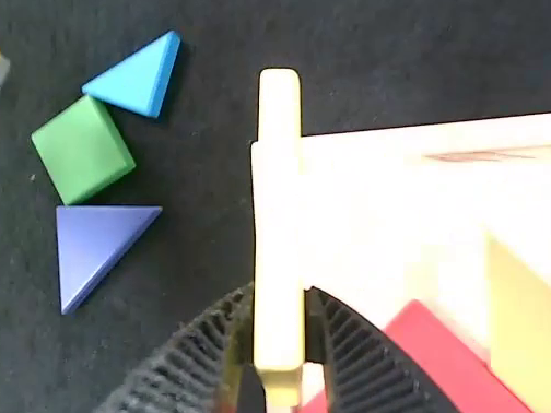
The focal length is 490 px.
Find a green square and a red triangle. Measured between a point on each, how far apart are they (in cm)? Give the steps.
Green square: at (83, 152), depth ~ 21.8 cm
Red triangle: at (494, 411), depth ~ 17.9 cm
Offset in the image plane ~ 19.3 cm
Depth offset = 21.8 - 17.9 = 3.9 cm
Straight-line distance = sqrt(offset in the image plane**2 + depth offset**2) = sqrt(19.3**2 + 3.9**2) = 19.7 cm
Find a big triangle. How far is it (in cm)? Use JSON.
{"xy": [95, 234], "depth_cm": 22.2}
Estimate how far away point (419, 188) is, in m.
0.19
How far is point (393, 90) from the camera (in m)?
0.19
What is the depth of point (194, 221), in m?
0.21
